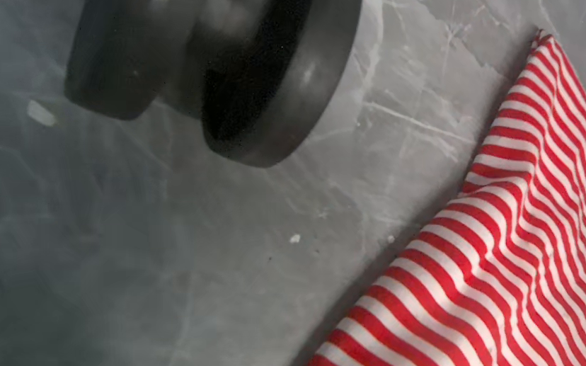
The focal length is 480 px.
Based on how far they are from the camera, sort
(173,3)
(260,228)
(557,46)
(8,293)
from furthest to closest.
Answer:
(557,46) > (260,228) > (8,293) > (173,3)

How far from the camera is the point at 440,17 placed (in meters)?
0.197

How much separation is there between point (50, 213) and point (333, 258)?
77mm

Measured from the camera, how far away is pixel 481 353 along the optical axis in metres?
0.166

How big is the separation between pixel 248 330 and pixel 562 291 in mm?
157

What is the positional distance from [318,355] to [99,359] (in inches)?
2.33

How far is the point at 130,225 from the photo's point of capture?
0.438 ft

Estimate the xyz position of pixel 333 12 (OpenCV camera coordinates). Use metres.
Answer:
(0.009, -0.032, 0.098)

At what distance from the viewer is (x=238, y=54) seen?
11.3 centimetres

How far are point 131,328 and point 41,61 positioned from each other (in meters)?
0.062

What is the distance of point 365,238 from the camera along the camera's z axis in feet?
0.549

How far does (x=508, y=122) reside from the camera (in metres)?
0.201

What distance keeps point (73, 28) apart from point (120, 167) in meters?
0.032

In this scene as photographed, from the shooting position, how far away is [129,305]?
131 mm

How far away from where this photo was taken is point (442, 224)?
0.576ft

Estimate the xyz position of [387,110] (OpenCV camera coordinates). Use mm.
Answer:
(36, -25, 178)

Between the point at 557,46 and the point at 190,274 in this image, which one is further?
the point at 557,46

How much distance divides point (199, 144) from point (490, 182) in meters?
0.119

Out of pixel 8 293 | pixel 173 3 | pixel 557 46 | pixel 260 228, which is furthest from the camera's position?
pixel 557 46

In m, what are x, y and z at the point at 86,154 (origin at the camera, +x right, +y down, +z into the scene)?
(-0.046, -0.006, 0.131)

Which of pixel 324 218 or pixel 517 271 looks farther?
pixel 517 271

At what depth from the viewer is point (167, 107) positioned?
140 mm

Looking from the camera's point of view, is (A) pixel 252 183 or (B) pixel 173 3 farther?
(A) pixel 252 183
